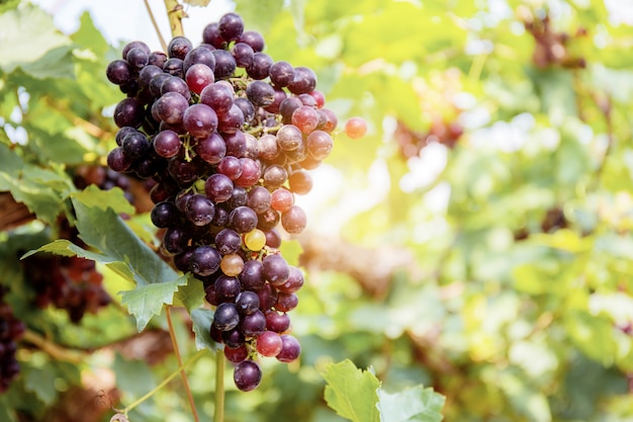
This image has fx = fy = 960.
I'm wondering whether the grape bunch at (224, 174) is less wide than 0.1 m. Format: JSON
=> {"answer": false}
From the image, estimate how long the grape bunch at (224, 174) really is. Answer in m. Format: JSON
=> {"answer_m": 0.194}
